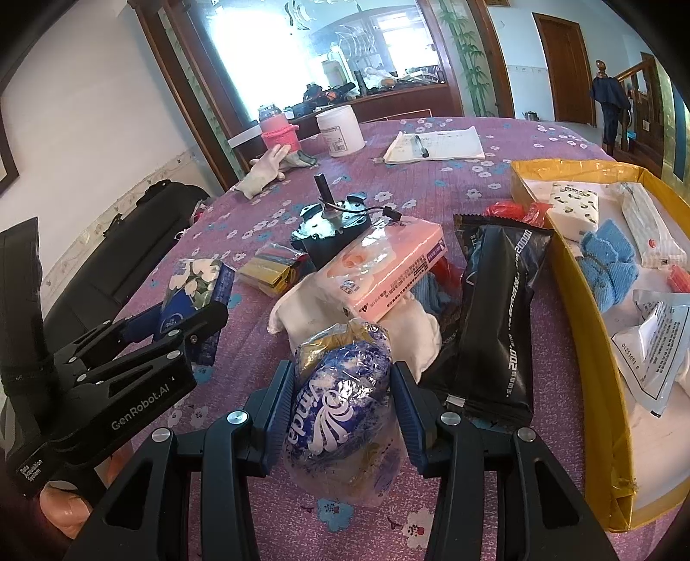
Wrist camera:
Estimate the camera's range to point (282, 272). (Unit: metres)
0.228 m.
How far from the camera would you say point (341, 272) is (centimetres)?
15.5 cm.
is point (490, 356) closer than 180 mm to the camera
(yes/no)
Yes.
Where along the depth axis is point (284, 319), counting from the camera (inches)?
6.8 in.
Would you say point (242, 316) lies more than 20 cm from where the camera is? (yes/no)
Yes.
